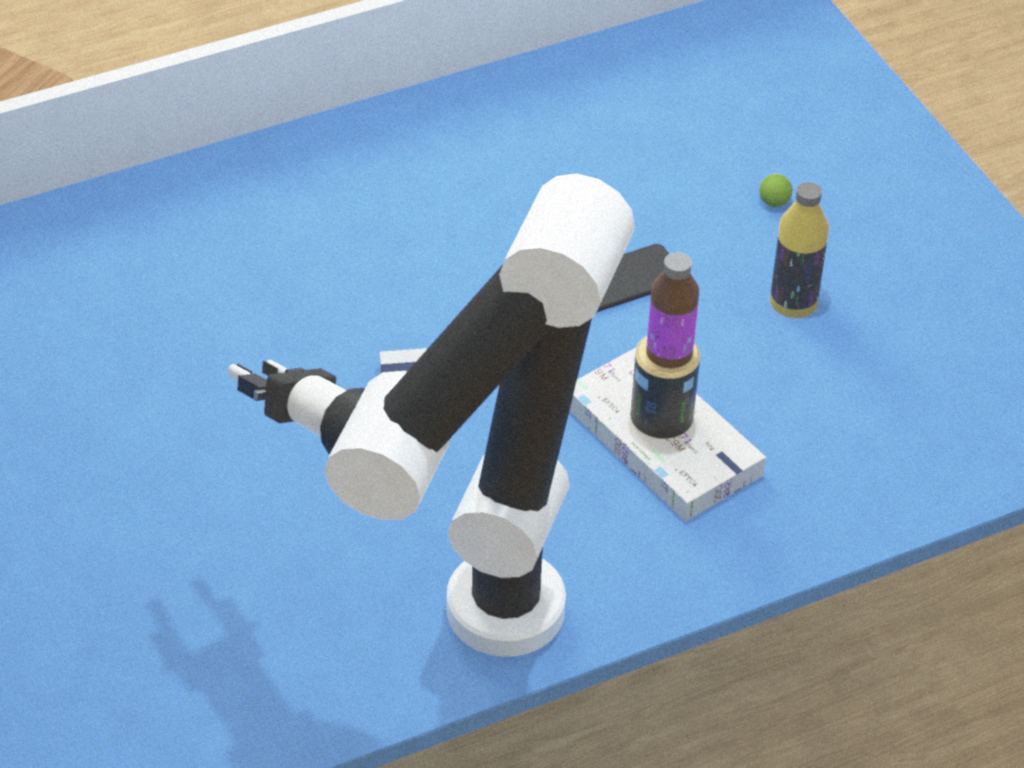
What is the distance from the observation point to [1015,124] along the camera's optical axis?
4506 millimetres

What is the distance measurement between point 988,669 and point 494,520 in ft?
3.98

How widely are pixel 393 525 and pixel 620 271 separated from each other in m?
0.49

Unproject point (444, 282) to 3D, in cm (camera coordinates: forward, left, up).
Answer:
(328.3, 8.3, 12.5)

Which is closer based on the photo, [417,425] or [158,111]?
[417,425]

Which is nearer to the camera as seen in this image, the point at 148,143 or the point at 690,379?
the point at 690,379

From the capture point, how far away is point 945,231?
11.050 ft

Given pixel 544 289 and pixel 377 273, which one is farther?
pixel 377 273

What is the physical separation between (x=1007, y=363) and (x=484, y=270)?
2.127 ft

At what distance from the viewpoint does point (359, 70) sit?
3478 mm

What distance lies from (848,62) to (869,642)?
2.659 feet

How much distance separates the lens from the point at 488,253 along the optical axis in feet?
10.89

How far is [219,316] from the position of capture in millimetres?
3234

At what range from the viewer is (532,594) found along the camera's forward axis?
9.403 feet

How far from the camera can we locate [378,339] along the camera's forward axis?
3213 mm

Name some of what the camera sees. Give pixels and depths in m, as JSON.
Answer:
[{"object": "bottle", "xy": [800, 254], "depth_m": 3.177}, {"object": "can", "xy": [663, 395], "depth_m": 3.010}]

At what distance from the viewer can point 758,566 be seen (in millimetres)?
2983

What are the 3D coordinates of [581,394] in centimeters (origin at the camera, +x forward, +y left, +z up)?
(311.3, -8.1, -1.2)
